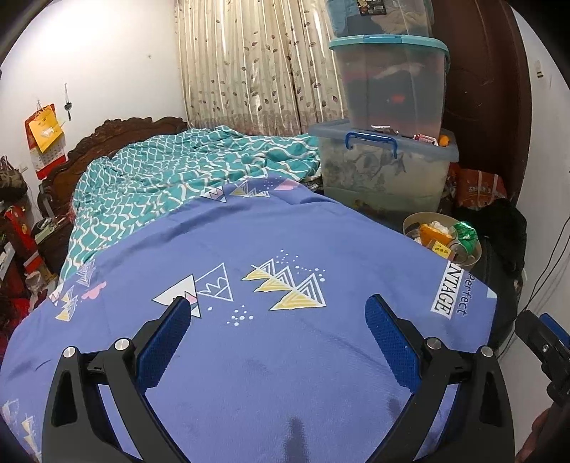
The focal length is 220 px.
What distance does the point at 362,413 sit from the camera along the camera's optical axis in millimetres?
161

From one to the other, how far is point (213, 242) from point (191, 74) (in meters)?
2.250

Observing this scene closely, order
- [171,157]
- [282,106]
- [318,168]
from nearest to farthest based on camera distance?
[318,168]
[282,106]
[171,157]

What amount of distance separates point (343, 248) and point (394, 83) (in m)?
0.488

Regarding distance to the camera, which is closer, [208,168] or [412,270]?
[412,270]

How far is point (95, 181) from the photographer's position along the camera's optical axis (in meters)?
1.271

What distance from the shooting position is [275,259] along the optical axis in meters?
0.391

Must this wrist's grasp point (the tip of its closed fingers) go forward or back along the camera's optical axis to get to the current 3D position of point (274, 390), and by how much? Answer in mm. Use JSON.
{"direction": "forward", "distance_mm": 69}

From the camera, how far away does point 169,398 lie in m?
0.187

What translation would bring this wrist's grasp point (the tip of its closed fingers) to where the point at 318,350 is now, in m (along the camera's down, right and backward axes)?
(0.099, 0.046, -0.106)

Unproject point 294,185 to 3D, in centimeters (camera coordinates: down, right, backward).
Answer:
(-15.7, 4.3, -62.7)

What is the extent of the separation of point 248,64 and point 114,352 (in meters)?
1.828

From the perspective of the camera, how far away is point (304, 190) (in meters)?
0.583

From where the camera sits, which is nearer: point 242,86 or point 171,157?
point 242,86

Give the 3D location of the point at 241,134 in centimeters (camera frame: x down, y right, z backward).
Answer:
(-73.6, -27.3, -140.2)

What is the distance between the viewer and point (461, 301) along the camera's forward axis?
242 mm

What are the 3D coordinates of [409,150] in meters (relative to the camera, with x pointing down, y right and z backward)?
(-0.222, 0.324, -0.446)

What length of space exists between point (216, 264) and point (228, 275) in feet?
0.138

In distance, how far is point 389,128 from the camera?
462 millimetres

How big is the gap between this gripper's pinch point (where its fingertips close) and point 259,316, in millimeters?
177

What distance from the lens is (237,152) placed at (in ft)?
3.559

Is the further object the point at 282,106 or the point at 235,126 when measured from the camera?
the point at 235,126

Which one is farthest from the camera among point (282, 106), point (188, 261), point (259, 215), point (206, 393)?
point (282, 106)

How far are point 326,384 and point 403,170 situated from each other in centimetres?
53.6

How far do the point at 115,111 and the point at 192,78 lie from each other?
34.27 inches

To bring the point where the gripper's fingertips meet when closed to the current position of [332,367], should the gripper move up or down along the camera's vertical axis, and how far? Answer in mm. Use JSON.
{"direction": "down", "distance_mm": 112}

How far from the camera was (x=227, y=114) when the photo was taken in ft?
5.505
